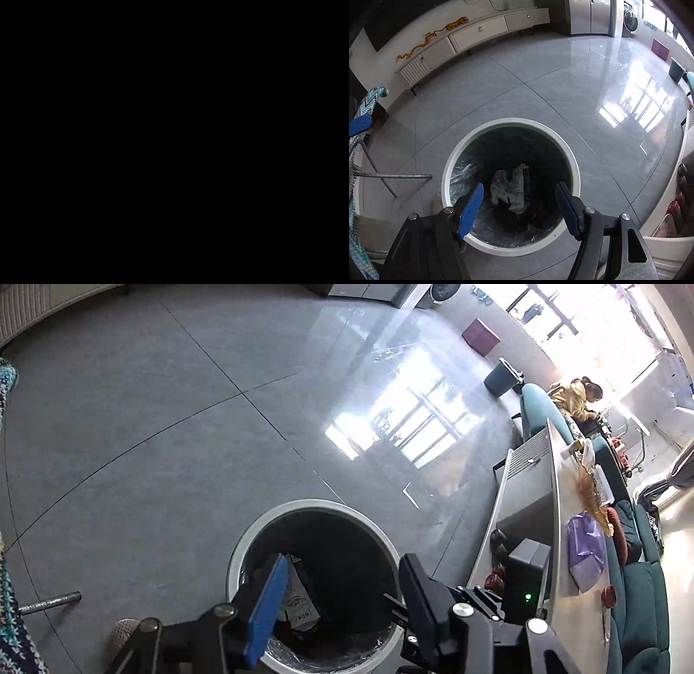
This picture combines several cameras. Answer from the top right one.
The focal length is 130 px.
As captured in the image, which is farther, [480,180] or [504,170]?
[504,170]

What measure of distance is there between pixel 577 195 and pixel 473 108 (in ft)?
2.225

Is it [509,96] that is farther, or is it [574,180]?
[509,96]

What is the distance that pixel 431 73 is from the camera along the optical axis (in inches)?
40.65

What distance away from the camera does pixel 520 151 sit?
0.331m

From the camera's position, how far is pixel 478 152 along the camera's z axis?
0.291 metres

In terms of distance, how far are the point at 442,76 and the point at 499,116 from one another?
95.5 centimetres

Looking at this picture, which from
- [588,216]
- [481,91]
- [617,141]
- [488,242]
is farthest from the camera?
[481,91]

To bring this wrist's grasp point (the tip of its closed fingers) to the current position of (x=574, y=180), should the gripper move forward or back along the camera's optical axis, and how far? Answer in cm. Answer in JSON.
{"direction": "forward", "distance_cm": 6.0}

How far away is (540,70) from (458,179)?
2.636ft

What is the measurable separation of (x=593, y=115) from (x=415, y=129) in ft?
3.668

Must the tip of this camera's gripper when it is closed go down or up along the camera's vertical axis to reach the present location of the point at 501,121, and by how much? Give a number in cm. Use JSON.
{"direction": "up", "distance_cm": 9.2}

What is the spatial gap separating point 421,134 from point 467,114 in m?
0.365

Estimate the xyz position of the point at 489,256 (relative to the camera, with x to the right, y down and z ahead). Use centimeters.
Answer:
(-10.5, 38.0, 35.5)

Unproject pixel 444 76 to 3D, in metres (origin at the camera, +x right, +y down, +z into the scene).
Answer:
(-0.712, -0.702, 0.982)

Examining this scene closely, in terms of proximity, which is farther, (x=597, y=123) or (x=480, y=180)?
(x=597, y=123)

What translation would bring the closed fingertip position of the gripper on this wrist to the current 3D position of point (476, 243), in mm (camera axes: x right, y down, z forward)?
(-69, 112, 34)

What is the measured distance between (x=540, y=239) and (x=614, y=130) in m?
0.559

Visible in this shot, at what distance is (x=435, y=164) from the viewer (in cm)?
56.5

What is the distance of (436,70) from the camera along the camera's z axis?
104.2cm

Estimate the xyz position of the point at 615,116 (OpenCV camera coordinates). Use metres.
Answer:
(0.473, -0.166, 0.511)

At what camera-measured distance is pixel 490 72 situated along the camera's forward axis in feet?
2.711

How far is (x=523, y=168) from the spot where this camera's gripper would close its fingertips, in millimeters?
217

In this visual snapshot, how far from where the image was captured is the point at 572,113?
0.556m

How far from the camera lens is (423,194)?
504 mm

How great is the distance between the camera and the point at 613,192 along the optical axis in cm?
37.9

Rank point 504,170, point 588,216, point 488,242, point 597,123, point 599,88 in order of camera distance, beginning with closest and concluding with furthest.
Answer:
point 588,216
point 488,242
point 504,170
point 597,123
point 599,88
